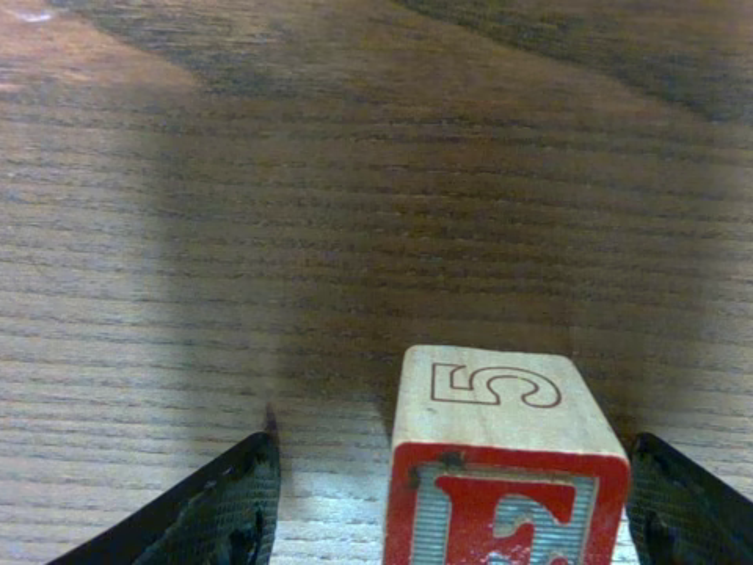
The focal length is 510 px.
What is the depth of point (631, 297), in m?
0.090
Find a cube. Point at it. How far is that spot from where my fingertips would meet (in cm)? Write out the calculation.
Where the fingertips would meet: at (441, 463), depth: about 9.5 cm
Cube: at (510, 468), depth: about 6.3 cm
Forward = object depth - fingertip depth = 6.3 - 9.5 = -3.2 cm
Right of the fingertips: about 0.9 cm
Down from the fingertips: about -1.1 cm
Total distance = sqrt(forward^2 + right^2 + down^2) = sqrt((-3.2)^2 + 0.9^2 + (-1.1)^2) = 3.5 cm
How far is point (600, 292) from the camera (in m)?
0.089
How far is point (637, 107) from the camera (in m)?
0.081
